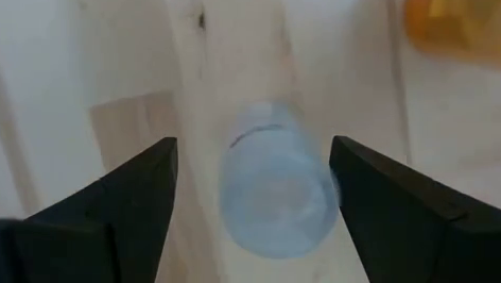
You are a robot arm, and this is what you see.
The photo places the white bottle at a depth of 9.5 cm.
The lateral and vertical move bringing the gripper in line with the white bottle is 0.4 cm right and 0.1 cm down.
